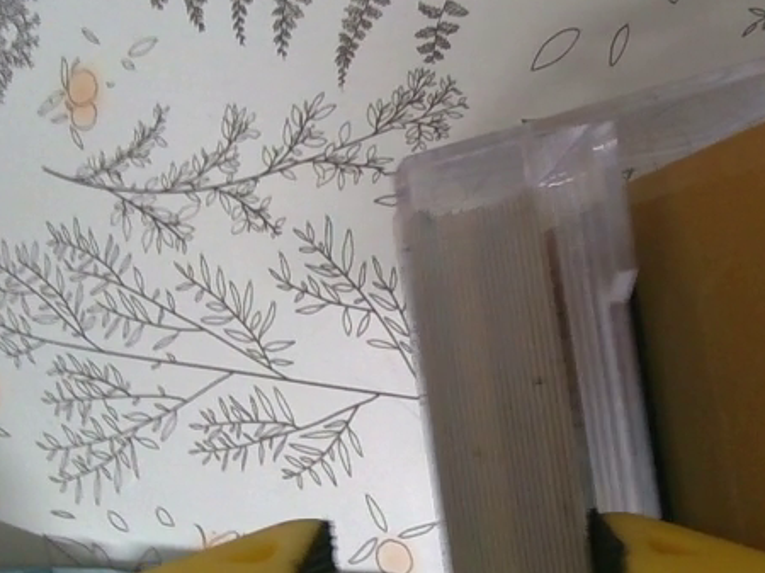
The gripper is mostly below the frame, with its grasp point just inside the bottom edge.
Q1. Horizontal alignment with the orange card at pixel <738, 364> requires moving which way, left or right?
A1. right

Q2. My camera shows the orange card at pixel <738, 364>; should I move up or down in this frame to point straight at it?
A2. up

